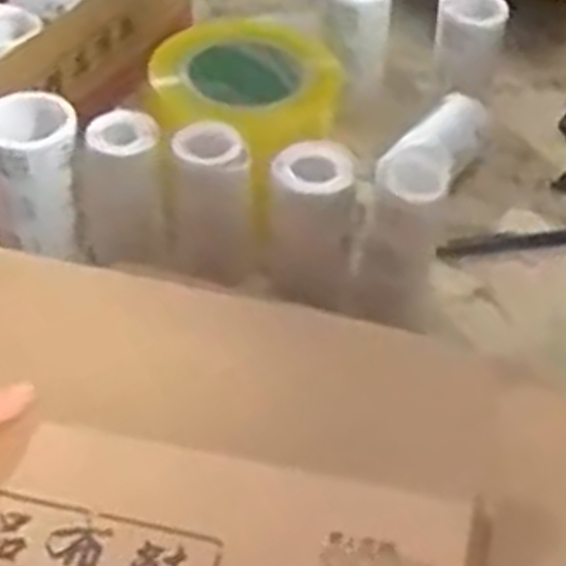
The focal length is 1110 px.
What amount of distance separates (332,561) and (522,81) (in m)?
0.62

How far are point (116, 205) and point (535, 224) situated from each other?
292 millimetres

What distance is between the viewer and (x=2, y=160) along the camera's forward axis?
66.3 centimetres

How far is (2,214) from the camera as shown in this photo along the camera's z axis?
0.69 meters

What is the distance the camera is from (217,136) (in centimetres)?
66.6

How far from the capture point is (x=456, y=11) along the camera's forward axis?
798 mm

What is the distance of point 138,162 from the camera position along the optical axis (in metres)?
0.67

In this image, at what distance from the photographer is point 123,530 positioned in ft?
1.30

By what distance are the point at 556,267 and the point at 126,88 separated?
34.7 cm

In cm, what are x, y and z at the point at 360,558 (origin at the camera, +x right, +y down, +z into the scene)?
(2.7, 9.4, 38.7)

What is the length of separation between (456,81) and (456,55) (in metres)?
0.02

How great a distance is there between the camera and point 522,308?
2.317 ft

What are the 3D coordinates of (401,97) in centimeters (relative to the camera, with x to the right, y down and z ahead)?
(9.2, -14.4, 85.0)

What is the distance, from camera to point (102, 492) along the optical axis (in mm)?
409

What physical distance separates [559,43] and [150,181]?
45.3 cm

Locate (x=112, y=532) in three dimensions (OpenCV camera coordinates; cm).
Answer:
(-5.9, 8.7, 39.6)

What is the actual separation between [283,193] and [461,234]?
0.16m

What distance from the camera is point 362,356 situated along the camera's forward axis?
59.3 centimetres
